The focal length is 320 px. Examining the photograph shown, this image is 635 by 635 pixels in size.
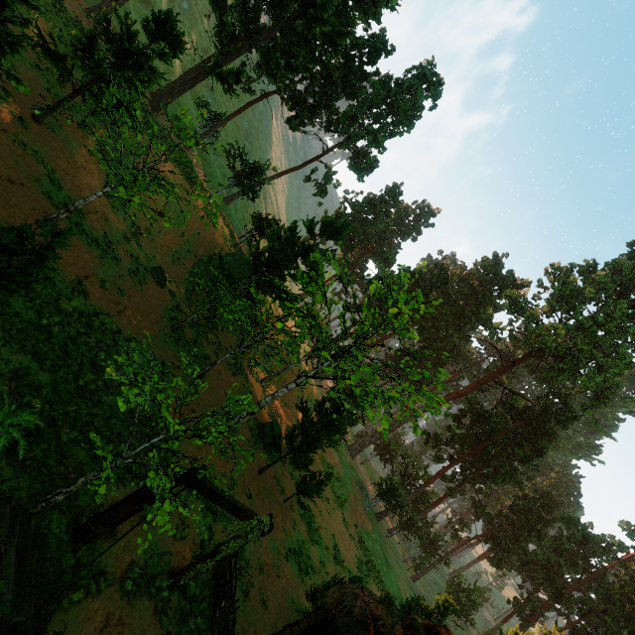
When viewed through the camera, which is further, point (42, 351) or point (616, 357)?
point (616, 357)

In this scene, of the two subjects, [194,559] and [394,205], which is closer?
[194,559]

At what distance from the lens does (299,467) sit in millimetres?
20500

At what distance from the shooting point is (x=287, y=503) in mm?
21641

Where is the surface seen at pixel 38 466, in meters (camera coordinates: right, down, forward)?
(-6.88, 3.68, 7.82)

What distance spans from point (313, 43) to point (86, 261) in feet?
97.4

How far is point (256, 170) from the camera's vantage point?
31641 mm

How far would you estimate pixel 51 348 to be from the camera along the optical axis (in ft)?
33.9

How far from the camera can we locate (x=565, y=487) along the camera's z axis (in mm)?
63250

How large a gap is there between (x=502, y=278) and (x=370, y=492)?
40.5 meters

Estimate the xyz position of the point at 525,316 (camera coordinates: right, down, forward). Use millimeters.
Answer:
(27231, -195, 41594)

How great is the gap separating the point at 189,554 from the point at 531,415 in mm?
45105

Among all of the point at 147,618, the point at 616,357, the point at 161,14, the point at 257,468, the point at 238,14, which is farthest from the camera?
the point at 616,357

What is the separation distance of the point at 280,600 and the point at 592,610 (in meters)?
49.1

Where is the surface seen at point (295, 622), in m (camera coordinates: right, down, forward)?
(-0.85, 11.58, 12.05)

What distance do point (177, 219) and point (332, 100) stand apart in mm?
23667

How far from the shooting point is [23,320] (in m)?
9.90

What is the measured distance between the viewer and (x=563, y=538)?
48781 millimetres

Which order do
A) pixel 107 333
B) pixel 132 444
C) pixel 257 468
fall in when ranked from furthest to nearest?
pixel 257 468 → pixel 107 333 → pixel 132 444

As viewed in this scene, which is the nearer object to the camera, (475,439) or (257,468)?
(257,468)

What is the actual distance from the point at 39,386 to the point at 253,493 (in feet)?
43.3

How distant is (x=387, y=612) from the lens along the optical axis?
11.2 meters

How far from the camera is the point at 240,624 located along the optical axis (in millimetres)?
11914
